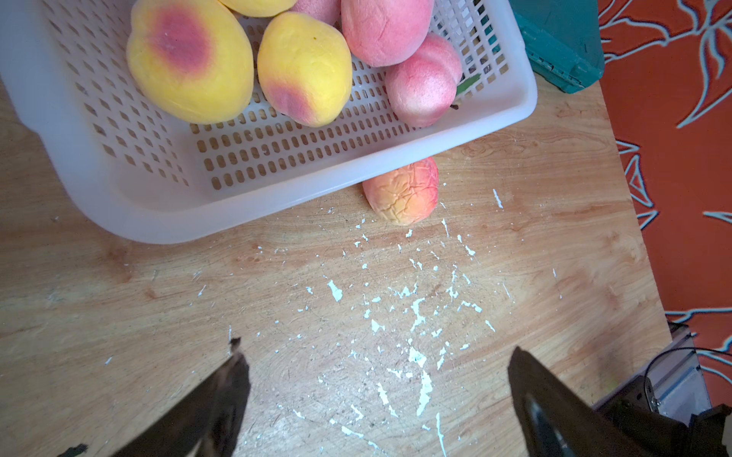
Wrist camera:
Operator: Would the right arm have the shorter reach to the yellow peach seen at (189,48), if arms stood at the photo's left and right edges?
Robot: no
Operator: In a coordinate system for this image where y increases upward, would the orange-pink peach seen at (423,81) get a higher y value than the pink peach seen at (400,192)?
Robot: yes
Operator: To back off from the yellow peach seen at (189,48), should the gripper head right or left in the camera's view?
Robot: right
